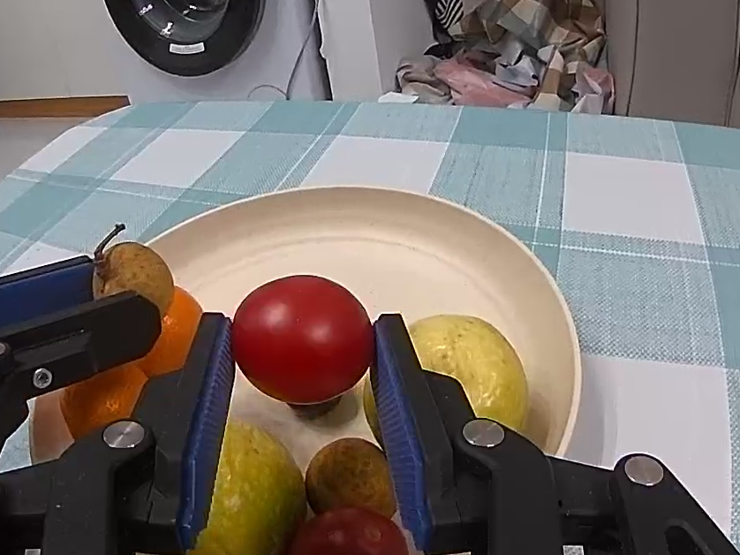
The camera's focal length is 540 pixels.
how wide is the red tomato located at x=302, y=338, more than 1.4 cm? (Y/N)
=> Y.
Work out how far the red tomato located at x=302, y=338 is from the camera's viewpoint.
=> 4.5 in.
